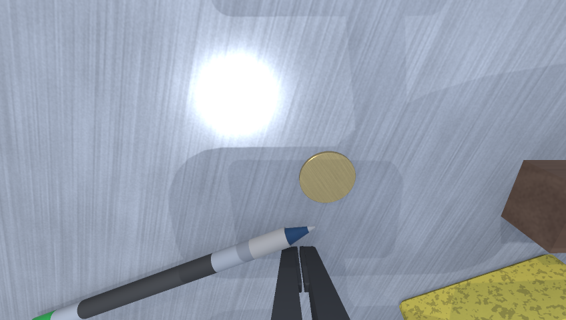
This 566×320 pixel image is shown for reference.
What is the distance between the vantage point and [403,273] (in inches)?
4.85

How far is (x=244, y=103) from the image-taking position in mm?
90

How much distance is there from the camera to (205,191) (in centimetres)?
10.3

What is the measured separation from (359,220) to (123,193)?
9.3 cm

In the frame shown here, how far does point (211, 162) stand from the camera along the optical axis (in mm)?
98

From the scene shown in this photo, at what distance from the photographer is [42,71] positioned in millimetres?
84

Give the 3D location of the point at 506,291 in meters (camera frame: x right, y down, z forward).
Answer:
(0.095, 0.055, 0.113)

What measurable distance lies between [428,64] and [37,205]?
15.0 centimetres

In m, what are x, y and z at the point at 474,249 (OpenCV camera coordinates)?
(0.085, 0.040, 0.119)

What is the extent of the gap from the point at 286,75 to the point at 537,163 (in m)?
0.10

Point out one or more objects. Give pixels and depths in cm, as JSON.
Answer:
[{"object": "pen", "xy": [180, 275], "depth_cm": 10.9}, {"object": "coin", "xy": [327, 177], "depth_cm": 10.0}]

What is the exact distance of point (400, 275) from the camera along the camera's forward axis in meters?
0.12

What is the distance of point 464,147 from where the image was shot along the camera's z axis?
0.10 meters

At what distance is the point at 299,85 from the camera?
0.09m
